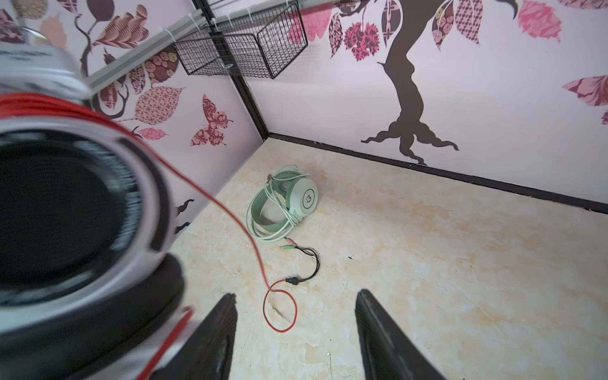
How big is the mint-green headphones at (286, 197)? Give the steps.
Actual size: about 21.8 cm
Edges: (260, 239), (303, 173)
Size in pixels = sqrt((303 - 260)^2 + (239 - 173)^2) = 79 px
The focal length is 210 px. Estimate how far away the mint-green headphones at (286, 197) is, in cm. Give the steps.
Distance = focal length * actual size / size in pixels = 210 * 21.8 / 79 = 57.9 cm
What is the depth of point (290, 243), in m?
0.572
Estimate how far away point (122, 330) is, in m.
0.090
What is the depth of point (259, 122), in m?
0.928
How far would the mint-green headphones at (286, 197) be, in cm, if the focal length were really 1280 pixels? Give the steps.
Distance = focal length * actual size / size in pixels = 1280 * 21.8 / 79 = 353.2 cm
